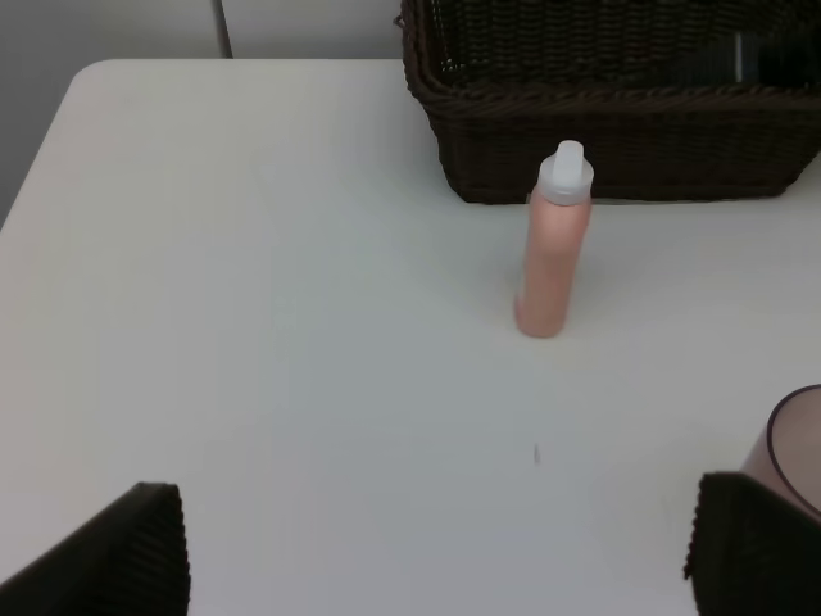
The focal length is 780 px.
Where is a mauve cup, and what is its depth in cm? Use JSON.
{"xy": [799, 467], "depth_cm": 33.0}
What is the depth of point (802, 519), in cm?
10.2
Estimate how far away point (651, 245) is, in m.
0.518
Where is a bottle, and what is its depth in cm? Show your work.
Location: (559, 198)
Endpoints: (529, 233), (580, 245)
Size in pixels = √((580 - 529)² + (245 - 233)²) = 52 px
True size ≈ 2.7 cm
Distance from the camera = focal length × true size / size in pixels = 780 × 2.7 / 52 = 40.5 cm
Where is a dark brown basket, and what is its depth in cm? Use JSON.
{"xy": [511, 77], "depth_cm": 62.3}
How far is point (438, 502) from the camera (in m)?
0.396
